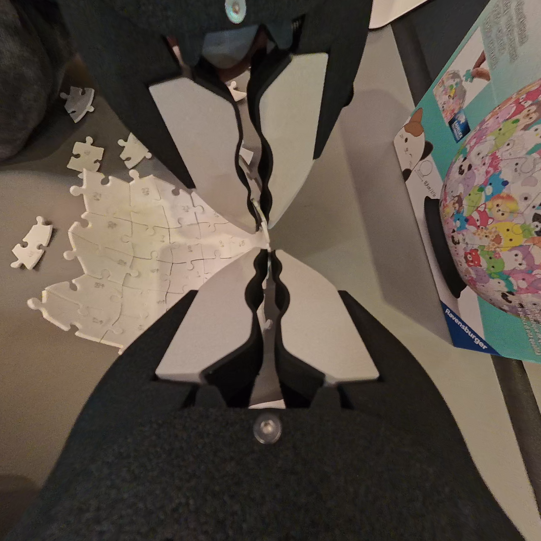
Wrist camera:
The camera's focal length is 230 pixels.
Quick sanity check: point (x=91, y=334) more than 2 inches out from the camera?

yep

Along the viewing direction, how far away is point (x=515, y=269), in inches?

Looks like 5.0 inches.

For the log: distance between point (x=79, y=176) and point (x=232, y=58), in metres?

The distance is about 0.193 metres.

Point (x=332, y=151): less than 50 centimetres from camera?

yep

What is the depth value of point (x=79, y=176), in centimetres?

20.6 centimetres from the camera.

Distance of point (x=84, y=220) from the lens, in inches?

7.9 inches from the camera.

